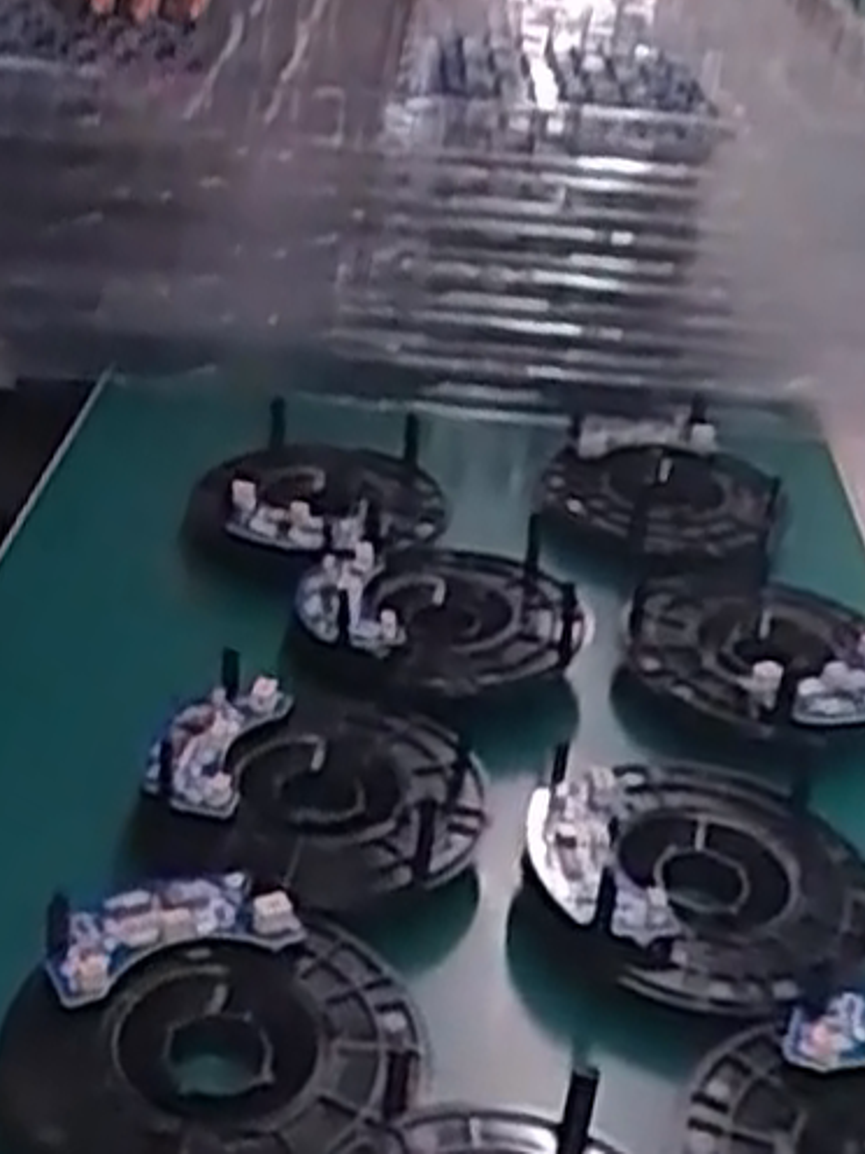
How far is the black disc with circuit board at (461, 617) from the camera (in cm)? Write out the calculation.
Opposite edges: (297, 648), (589, 609)
Real size ≈ 10.3 cm
Apparent size = sqrt((589 - 297)^2 + (648 - 609)^2) = 295 px
Focal length ≈ 1640 px
Depth = focal length * real size / apparent size = 1640 * 10.3 / 295 = 57.3 cm
